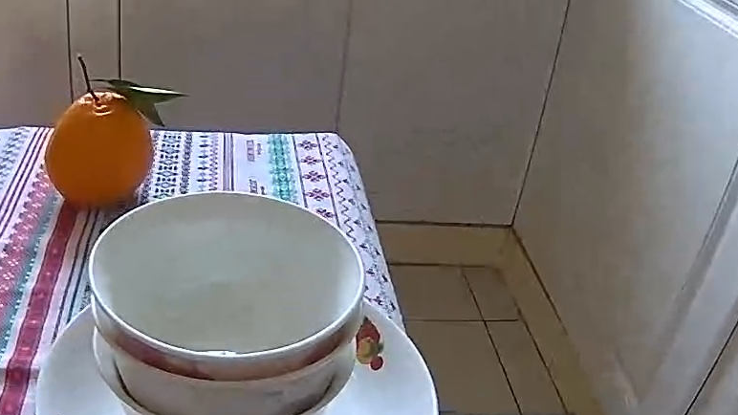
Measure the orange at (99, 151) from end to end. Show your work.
Real size ≈ 8.2 cm
Edges: (66, 200), (133, 105)
Size in pixels = √((133 - 66)² + (200 - 105)²) = 116 px
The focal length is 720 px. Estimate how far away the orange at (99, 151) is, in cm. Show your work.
Distance from the camera = focal length · real size / size in pixels = 720 · 8.2 / 116 = 50.9 cm
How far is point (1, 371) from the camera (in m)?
0.36
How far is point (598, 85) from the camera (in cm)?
102.9
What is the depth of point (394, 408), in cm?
33.2
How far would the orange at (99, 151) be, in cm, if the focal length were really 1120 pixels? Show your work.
Distance from the camera = focal length · real size / size in pixels = 1120 · 8.2 / 116 = 79.2 cm
